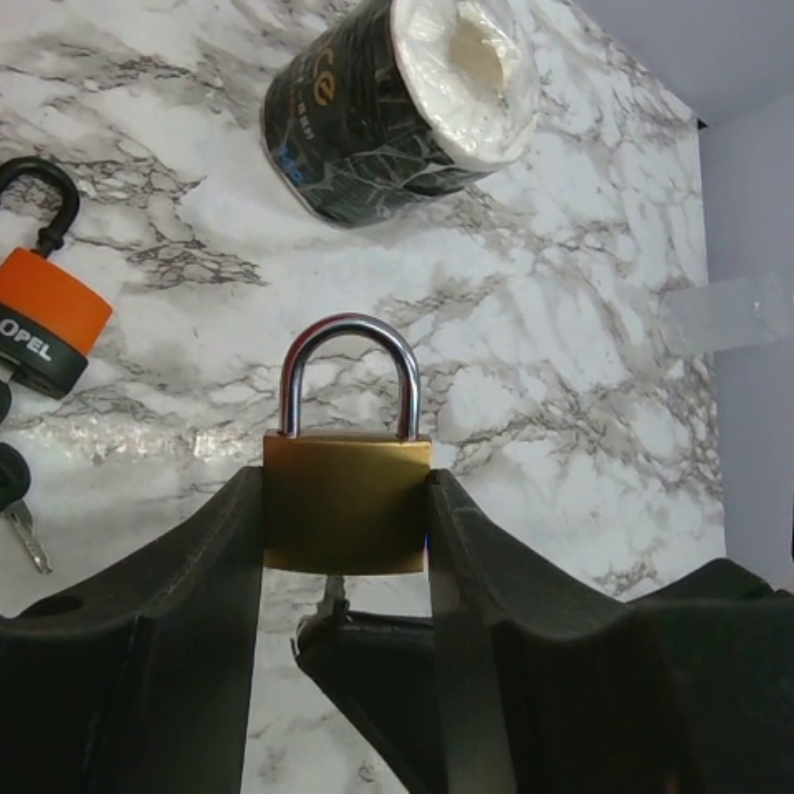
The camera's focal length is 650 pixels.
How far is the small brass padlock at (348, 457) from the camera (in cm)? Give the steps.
Physical size ≈ 5.7 cm
Edges: (348, 313), (348, 574)
Size in the image = 574 − 313 = 261 px
Distance from the camera = focal length × physical size / size in the image = 650 × 5.7 / 261 = 14.2 cm
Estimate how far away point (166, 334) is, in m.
0.29
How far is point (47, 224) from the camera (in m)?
0.26
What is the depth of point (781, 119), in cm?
71.4
